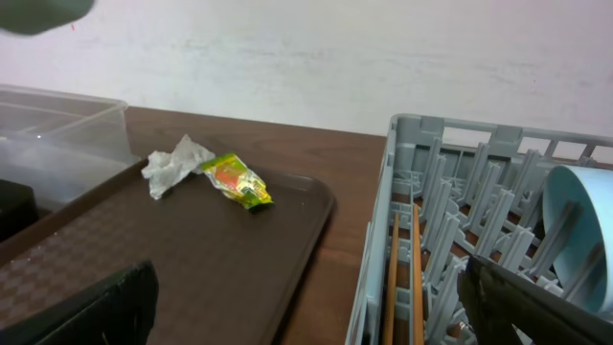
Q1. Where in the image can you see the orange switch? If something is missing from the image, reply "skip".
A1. skip

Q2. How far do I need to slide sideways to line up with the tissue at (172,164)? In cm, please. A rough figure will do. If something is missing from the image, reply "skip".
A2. About 19 cm to the left.

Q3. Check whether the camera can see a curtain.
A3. no

